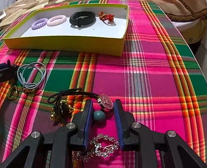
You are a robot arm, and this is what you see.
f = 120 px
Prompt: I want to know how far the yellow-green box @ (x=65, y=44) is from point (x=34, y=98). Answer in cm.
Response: 9.6

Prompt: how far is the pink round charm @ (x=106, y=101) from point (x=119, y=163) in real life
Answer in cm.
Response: 6.8

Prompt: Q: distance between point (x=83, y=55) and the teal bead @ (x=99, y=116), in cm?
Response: 10.3

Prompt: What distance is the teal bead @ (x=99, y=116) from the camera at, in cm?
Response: 11.6

